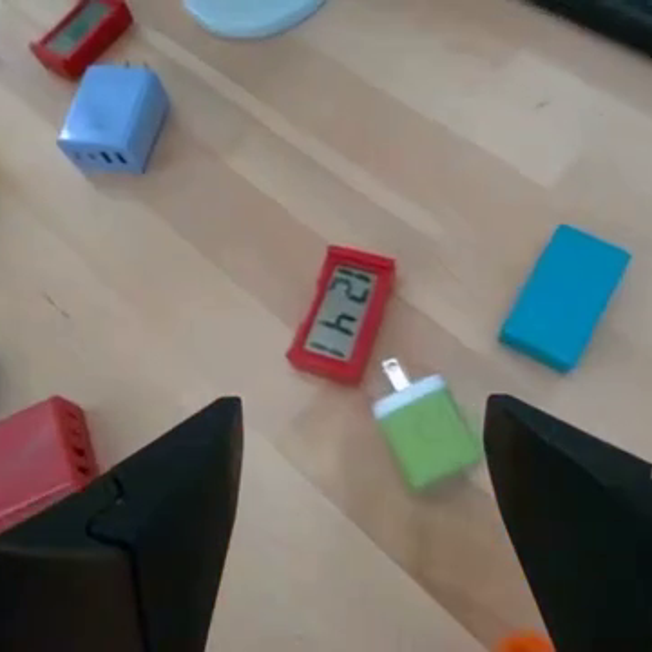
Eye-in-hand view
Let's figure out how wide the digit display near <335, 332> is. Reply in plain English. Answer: Edge to edge, the digit display near <335, 332> spans 2 cm.
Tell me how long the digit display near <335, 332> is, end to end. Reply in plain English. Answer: Tip to tip, the digit display near <335, 332> measures about 5 cm.
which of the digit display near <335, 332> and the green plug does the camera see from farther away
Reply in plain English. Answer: Between the digit display near <335, 332> and the green plug, the greater distance from the camera belongs to the digit display.
